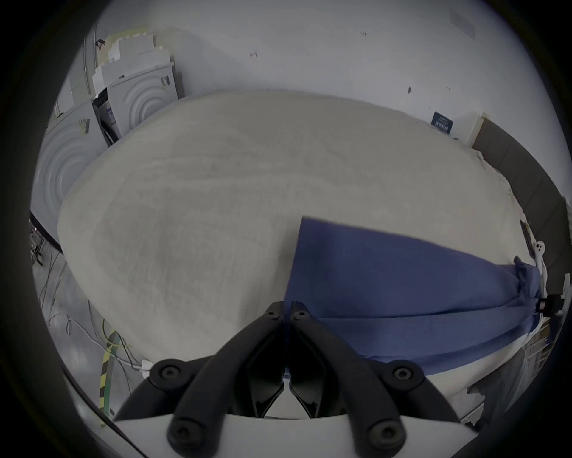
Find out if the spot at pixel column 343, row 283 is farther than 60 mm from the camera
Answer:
yes
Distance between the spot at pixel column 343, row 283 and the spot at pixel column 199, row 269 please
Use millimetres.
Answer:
I get 130 mm.
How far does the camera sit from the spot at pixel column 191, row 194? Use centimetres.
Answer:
Maybe 19.8 cm.
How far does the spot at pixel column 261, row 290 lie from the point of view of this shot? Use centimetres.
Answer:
Maybe 13.2 cm.
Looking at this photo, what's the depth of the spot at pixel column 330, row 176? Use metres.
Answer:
Somewhere near 0.224 m.
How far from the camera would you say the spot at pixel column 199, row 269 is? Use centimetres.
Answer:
14.0 cm.
